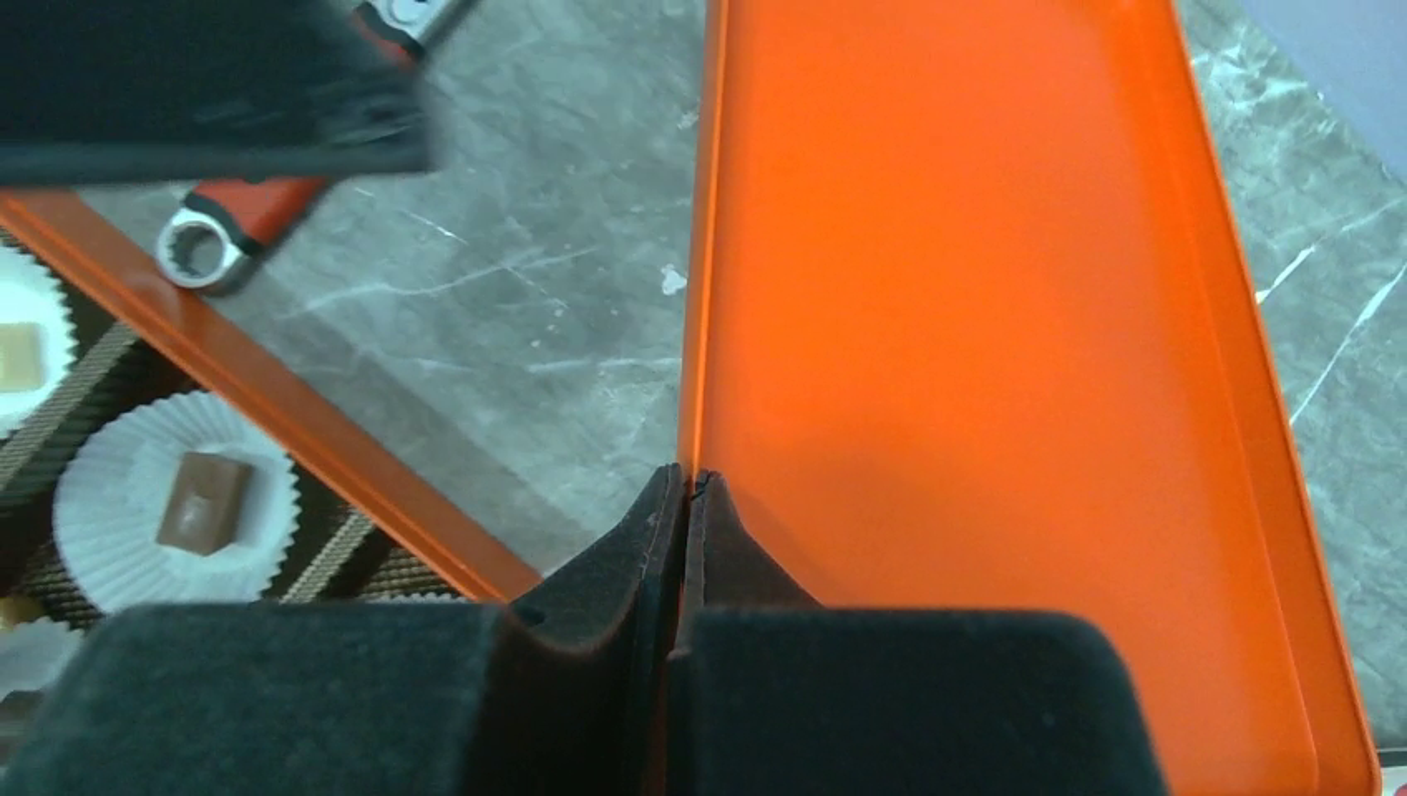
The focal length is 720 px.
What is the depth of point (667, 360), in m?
0.30
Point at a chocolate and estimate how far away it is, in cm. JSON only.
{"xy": [213, 476], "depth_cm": 26.8}
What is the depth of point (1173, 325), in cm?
21.7
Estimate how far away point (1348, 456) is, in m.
0.31
